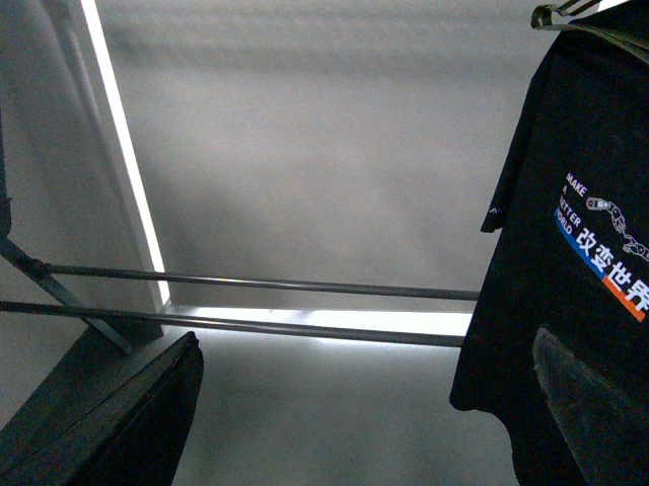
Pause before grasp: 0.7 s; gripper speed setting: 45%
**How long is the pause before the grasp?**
The pause before the grasp is 0.7 s.

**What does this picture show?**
A black T-shirt with printed lettering hangs at the right, with two dark horizontal rods and pale grey panels behind and gripper fingers at the lower edges.

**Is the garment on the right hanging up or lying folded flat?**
It is hanging up.

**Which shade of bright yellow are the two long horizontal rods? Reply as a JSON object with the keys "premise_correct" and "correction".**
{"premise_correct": false, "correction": "The two long horizontal rods are dark grey, not bright yellow."}

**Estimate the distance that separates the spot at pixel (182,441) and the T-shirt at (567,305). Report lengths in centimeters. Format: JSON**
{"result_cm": 64.2}

